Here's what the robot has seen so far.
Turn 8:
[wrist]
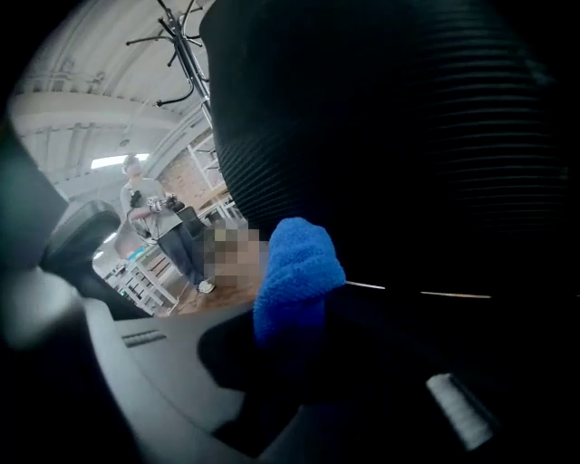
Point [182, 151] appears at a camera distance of 2.47 metres.
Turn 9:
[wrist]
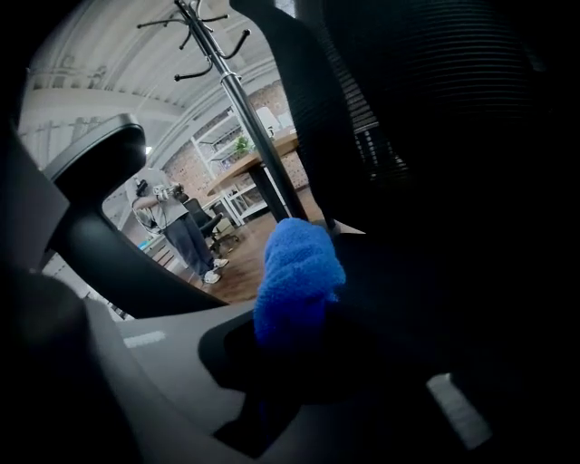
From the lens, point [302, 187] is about 2.64 metres away.
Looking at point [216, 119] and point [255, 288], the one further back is point [216, 119].
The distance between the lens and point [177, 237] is 1.06 metres.
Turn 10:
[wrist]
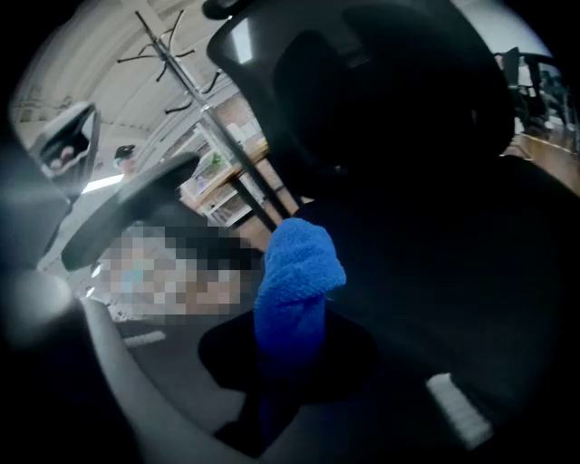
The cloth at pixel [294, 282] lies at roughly 0.07 metres from the camera.
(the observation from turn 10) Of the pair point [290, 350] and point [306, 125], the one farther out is point [306, 125].
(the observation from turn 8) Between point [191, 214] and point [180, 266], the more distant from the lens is point [191, 214].
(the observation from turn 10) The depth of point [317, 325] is 0.07 metres.
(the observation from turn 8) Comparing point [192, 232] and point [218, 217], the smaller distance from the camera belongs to point [192, 232].
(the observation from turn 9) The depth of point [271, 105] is 2.03 metres.
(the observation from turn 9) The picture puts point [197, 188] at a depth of 2.91 metres.
